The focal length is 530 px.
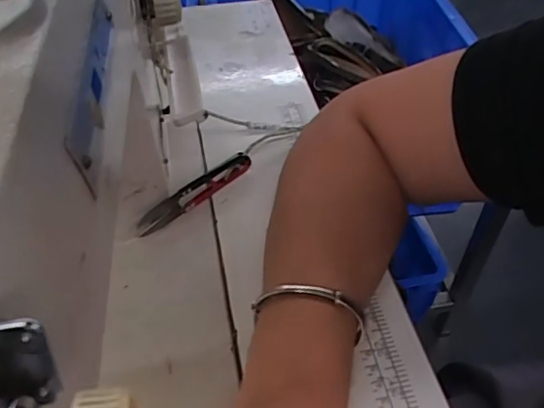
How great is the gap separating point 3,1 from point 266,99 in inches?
19.50

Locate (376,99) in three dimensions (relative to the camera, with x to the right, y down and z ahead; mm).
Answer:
(71, -71, 363)

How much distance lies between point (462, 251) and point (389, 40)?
0.395 m

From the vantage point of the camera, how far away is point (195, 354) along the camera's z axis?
325 millimetres

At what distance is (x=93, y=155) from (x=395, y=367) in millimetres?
226

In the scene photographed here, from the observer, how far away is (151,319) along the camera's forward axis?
0.342 meters

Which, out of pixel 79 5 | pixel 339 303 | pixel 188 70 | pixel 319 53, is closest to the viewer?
pixel 79 5

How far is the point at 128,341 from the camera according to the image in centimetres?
32.8

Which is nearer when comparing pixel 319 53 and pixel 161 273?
pixel 161 273

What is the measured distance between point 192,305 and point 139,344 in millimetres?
42

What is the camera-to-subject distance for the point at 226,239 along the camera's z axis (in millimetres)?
391

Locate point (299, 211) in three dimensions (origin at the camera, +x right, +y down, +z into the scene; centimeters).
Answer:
(1.7, 0.5, 33.2)

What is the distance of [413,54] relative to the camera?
0.836 meters

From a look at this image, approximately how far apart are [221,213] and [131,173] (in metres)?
0.082

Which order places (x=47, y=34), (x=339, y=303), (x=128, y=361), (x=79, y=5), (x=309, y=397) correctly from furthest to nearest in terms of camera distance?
(x=128, y=361) > (x=339, y=303) > (x=309, y=397) > (x=79, y=5) > (x=47, y=34)

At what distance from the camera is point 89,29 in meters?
0.200

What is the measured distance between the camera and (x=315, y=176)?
33.8 cm

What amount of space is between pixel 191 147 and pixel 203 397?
0.221m

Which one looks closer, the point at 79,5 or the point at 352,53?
the point at 79,5

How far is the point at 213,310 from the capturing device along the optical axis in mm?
345

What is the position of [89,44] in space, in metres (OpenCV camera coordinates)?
(-0.068, -0.059, 0.197)

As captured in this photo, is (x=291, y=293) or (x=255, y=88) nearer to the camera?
(x=291, y=293)

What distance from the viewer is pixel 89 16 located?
0.202 m
